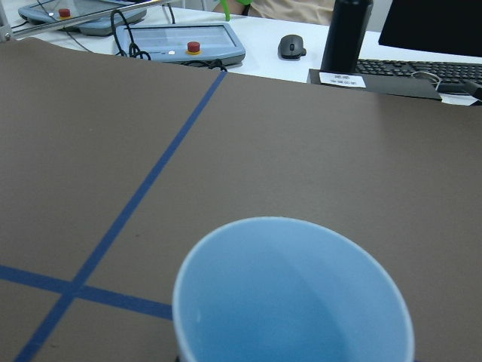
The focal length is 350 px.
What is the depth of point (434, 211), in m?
0.332
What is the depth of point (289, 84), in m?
0.532
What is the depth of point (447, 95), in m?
0.764
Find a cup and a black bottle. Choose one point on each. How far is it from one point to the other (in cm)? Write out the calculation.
Cup: at (294, 297), depth ≈ 17.0 cm
Black bottle: at (346, 34), depth ≈ 65.9 cm
Difference in the image plane ≈ 37.6 cm
Depth difference = 65.9 − 17.0 = 48.9 cm
Distance = √(difference in the image plane² + depth difference²) = √(37.6² + 48.9²) = 61.7 cm
